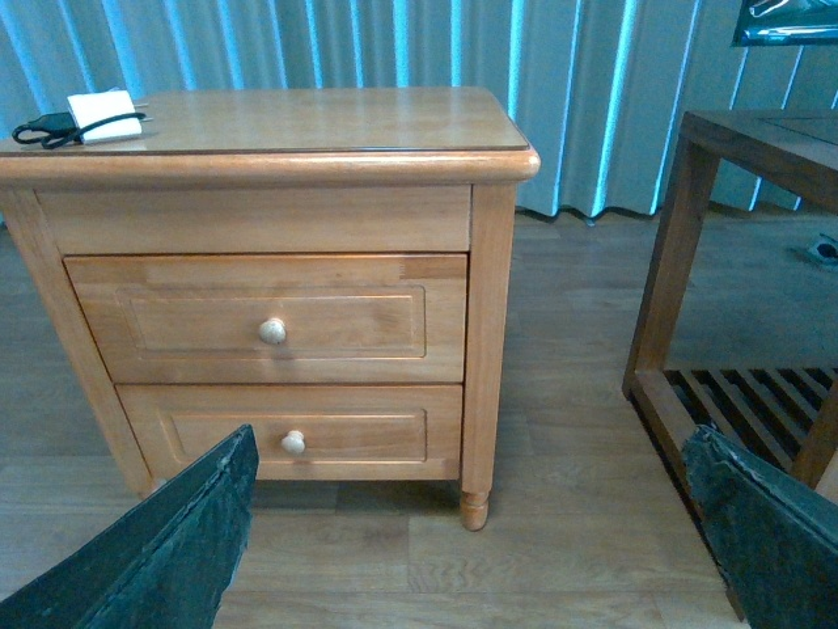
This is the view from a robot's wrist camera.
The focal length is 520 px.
Guess the length of the drawer near (364, 317). [millimeters]

365 mm

Now find how far the round wooden knob near (271, 330) is from the drawer near (364, 317). [millimeters]

87 mm

